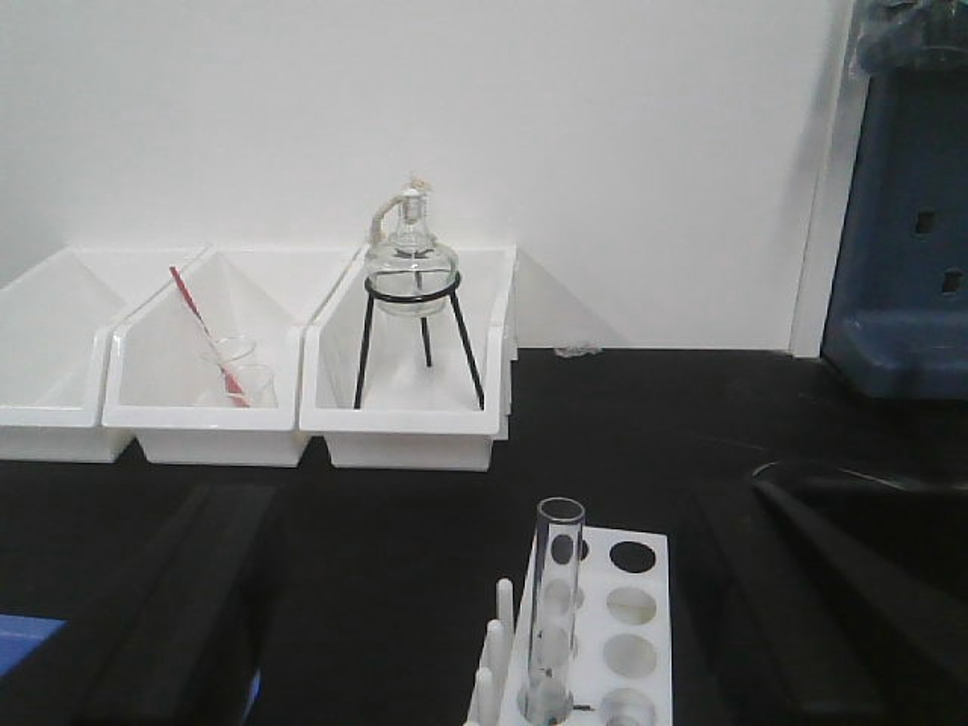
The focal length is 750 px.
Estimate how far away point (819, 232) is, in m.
0.686
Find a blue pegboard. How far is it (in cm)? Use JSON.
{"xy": [896, 336], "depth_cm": 66.4}
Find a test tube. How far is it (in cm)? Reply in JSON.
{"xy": [546, 694], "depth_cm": 31.4}
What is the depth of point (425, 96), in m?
0.673
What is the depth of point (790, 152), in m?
0.665
